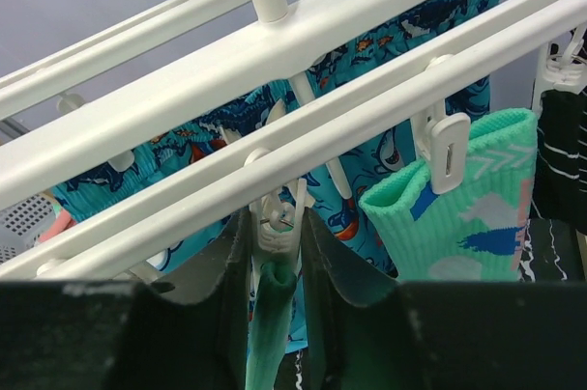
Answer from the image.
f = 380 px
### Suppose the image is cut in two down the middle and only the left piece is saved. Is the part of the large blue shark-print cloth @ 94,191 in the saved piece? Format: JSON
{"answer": "yes"}

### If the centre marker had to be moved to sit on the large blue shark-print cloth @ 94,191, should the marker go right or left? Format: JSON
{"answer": "left"}

